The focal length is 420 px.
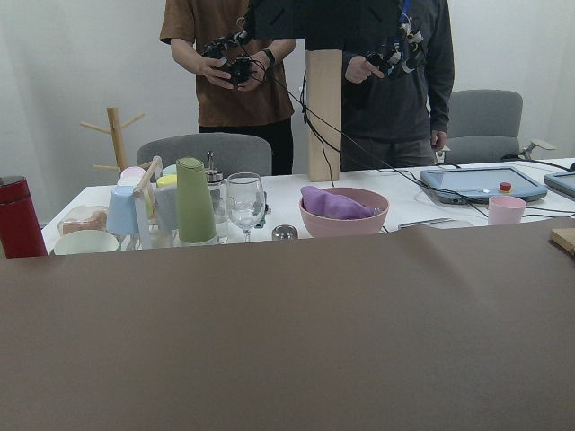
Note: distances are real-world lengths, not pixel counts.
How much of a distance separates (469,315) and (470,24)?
245.7cm

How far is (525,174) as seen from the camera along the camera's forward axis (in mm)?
1248

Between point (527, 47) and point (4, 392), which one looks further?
point (527, 47)

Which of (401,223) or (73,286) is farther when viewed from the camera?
(401,223)

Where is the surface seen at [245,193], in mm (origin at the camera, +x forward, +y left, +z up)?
(777, 78, 46)

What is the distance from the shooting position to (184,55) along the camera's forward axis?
5.012 feet

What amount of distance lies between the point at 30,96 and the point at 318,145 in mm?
1887

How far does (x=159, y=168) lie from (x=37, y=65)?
71.17 inches

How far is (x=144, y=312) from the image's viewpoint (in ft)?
1.821

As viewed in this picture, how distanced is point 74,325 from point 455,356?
466 millimetres

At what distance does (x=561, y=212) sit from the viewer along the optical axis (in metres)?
1.062

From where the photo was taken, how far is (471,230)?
75.4 centimetres

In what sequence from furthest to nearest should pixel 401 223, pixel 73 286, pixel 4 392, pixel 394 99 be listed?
pixel 394 99, pixel 401 223, pixel 73 286, pixel 4 392

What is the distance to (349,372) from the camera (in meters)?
0.450

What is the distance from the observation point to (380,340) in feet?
1.619

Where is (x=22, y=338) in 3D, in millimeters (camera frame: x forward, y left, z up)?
(513, 327, -148)

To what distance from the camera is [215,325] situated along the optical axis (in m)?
0.528

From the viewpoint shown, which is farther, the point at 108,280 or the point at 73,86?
the point at 73,86

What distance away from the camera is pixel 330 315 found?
541 millimetres

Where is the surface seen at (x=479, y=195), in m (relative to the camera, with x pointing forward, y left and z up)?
(1.117, -0.512, 0.061)

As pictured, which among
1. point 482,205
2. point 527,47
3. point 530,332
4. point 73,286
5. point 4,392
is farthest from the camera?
point 527,47

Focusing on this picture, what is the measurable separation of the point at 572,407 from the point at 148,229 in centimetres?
71.7

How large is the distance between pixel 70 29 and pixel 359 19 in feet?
5.803
